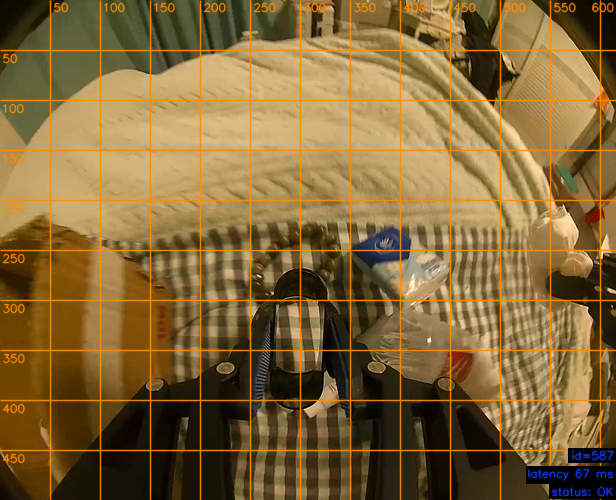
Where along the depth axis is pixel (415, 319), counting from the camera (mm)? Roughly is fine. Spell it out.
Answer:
one hundred seventy millimetres
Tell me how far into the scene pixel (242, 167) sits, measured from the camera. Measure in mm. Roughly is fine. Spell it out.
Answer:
two hundred twenty-five millimetres
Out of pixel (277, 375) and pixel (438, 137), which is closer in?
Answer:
pixel (277, 375)
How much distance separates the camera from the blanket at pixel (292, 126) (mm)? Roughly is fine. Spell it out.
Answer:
two hundred fifty-two millimetres
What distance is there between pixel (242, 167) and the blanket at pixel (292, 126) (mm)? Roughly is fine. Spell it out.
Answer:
eighty-six millimetres
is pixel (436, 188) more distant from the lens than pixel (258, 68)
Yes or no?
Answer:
no
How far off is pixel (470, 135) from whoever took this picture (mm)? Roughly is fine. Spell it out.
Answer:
two hundred sixty-eight millimetres
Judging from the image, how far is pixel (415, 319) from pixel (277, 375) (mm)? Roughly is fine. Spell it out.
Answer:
one hundred twenty-three millimetres
